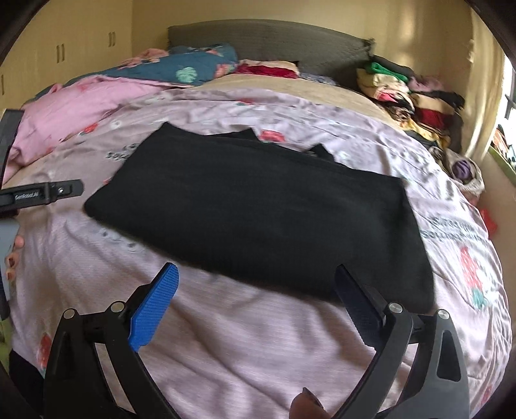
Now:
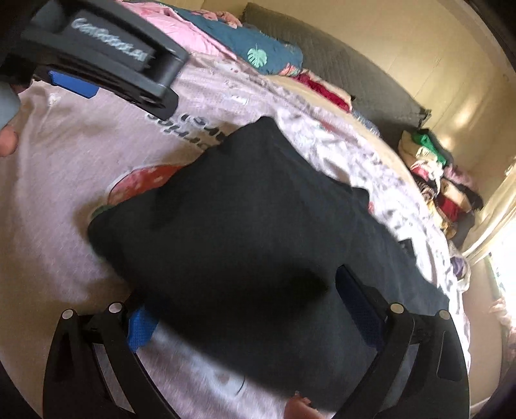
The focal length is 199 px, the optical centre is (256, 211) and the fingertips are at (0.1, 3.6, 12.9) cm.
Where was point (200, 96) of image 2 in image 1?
[134, 131]
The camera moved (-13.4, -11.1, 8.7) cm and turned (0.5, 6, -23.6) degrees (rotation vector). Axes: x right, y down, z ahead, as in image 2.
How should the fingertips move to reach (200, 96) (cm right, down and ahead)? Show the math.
Same point in image 1: (134, 131)
Lens distortion: too large to triangulate
Depth by eye ≈ 25.1 cm
Right of the camera ≈ -8.4 cm
Down from the camera ≈ -17.1 cm
Offset = (right, down, depth) − fingertips = (-8.4, -17.1, 25.1) − (0.1, 3.6, 12.9) = (-8.5, -20.7, 12.2) cm
Between the fingers? no
